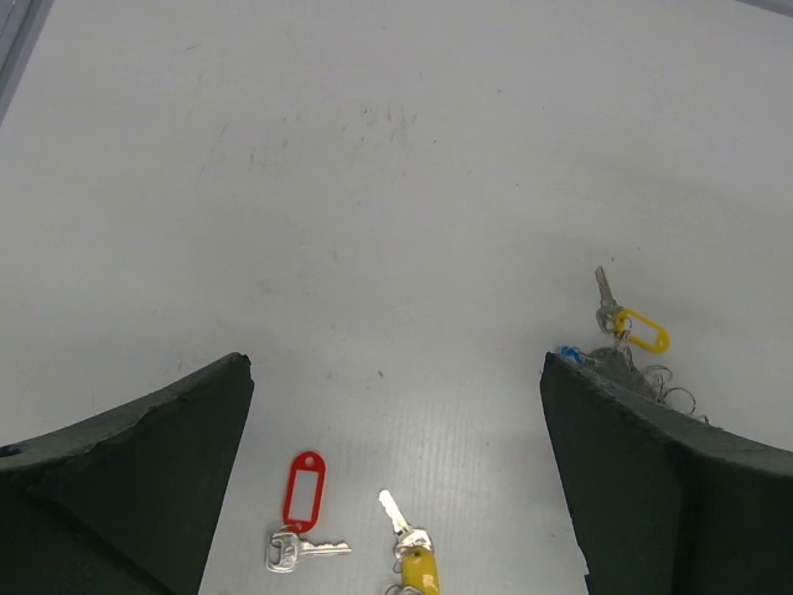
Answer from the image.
[request] Horizontally in the camera view, the space between the key blade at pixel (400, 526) and the yellow tag at pixel (648, 334) lies on which side of the yellow tag at pixel (648, 334), right or left?
[reply] left
[request] A crop window is centered on the red-tagged key at pixel (306, 476). To re-center it on the yellow tag at pixel (648, 334), which way should it slide, left or right?
[reply] right
